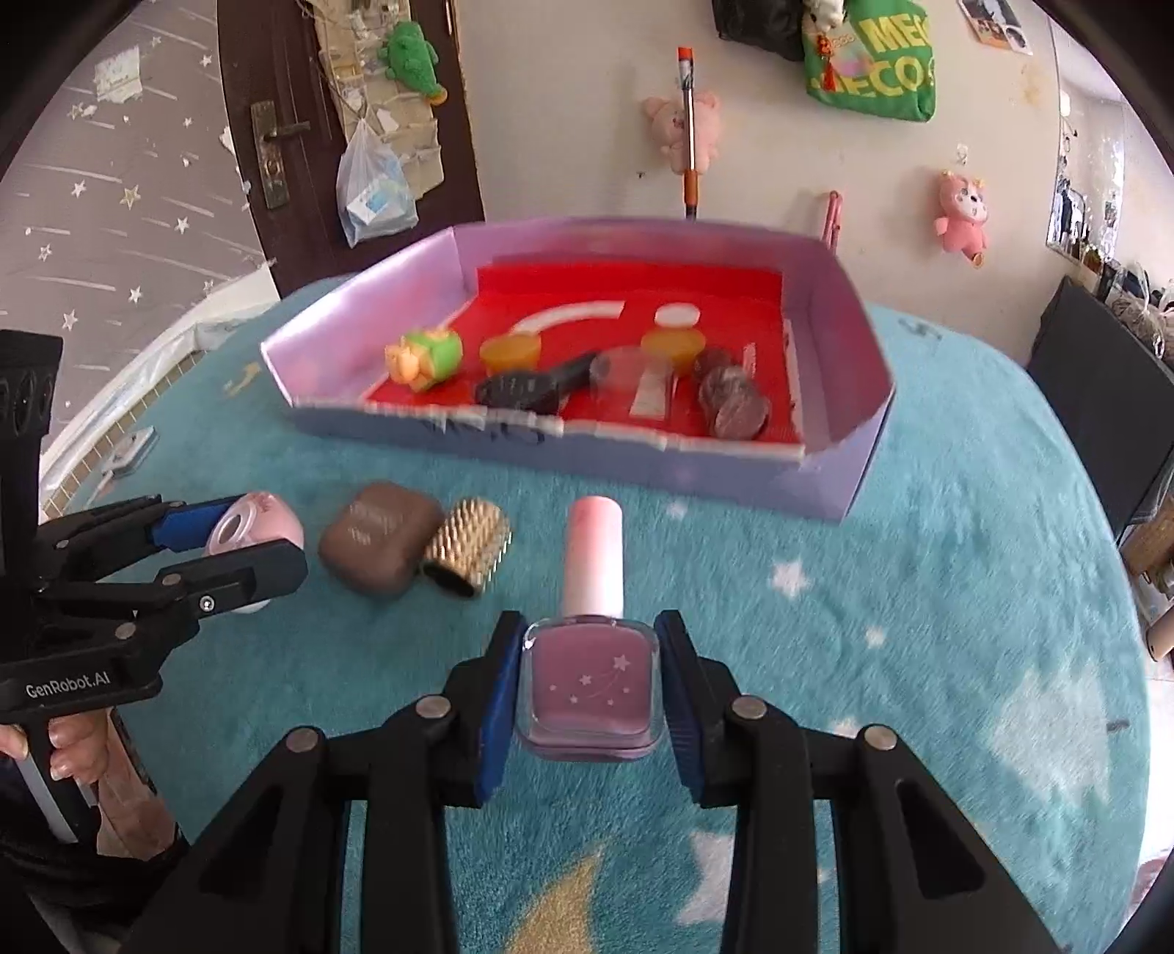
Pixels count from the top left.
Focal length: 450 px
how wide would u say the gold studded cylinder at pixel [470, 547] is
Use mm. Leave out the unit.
25
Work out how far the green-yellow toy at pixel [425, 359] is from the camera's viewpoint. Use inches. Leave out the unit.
9.3
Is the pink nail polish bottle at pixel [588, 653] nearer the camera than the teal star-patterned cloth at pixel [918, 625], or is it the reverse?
pink nail polish bottle
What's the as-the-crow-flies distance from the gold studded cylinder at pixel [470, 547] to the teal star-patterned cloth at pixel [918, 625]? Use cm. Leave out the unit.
16.8
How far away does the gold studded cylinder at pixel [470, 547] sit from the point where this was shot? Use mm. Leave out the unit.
151
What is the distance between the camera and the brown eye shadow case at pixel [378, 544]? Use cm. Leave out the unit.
16.0
